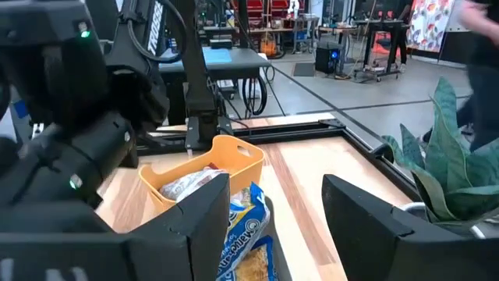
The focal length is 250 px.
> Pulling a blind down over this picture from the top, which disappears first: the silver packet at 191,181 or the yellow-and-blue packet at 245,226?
the silver packet
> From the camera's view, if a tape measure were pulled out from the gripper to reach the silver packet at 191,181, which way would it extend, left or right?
left
